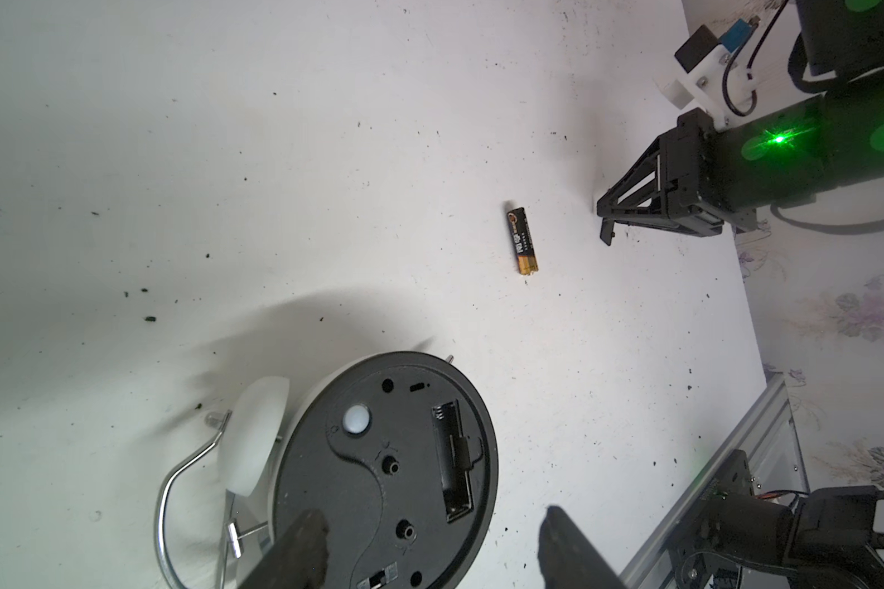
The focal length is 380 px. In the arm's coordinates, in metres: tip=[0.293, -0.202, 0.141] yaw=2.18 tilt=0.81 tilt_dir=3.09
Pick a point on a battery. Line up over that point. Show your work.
Battery: pixel (517, 216)
Going straight down, the gripper lands at: (336, 461)
Offset right in the image ≈ 0.155 m
Offset up in the image ≈ 0.148 m
Image right, in the arm's axes = (cos(yaw), sin(yaw)) = (cos(2.18), sin(2.18)) = (-0.572, 0.820)
Image up, in the arm's axes = (-sin(yaw), cos(yaw)) = (-0.820, -0.572)
Move = offset right × image right + offset up × image up = 0.155 × (-0.572, 0.820) + 0.148 × (-0.820, -0.572) = (-0.210, 0.042) m
Goal = tip + move = (0.293, -0.202) + (-0.210, 0.042) = (0.083, -0.160) m
Length of the move = √((-0.210)² + 0.042²) = 0.214 m
Lined up before the move (within 0.02 m)? 0.214 ≥ 0.02, so no
